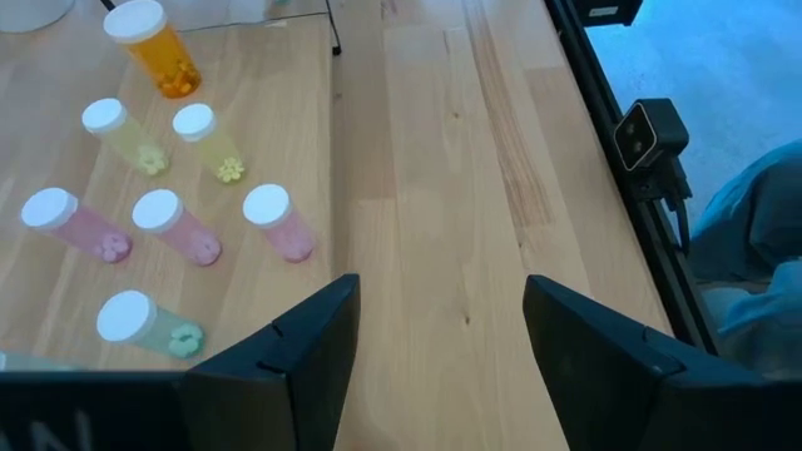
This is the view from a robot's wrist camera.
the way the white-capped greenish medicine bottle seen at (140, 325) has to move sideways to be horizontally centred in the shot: right.
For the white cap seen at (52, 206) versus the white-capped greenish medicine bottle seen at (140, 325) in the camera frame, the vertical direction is up.
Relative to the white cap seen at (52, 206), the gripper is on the right.
